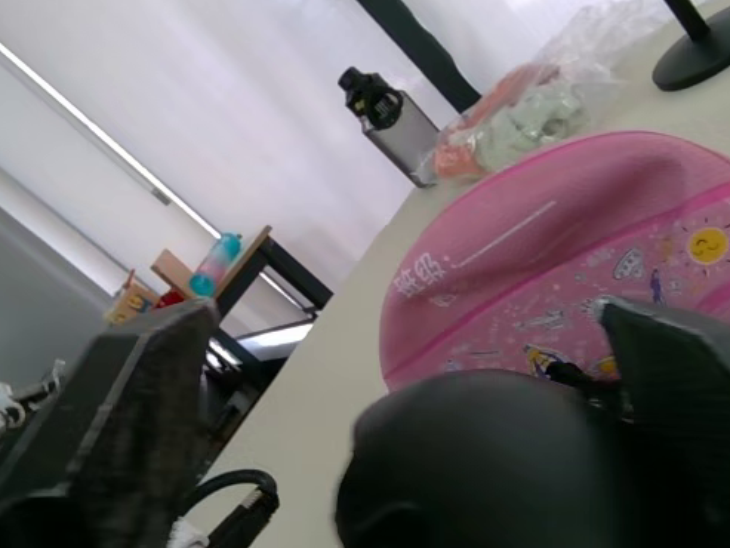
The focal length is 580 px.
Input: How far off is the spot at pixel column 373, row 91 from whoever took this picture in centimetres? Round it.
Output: 82 cm
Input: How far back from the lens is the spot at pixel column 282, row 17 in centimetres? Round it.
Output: 115 cm
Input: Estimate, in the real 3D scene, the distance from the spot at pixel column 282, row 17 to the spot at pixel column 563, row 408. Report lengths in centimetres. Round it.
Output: 121 cm
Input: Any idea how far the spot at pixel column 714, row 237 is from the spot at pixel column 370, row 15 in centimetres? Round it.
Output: 90 cm
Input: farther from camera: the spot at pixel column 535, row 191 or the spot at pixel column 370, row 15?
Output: the spot at pixel column 370, row 15
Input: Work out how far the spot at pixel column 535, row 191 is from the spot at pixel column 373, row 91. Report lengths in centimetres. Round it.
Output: 62 cm
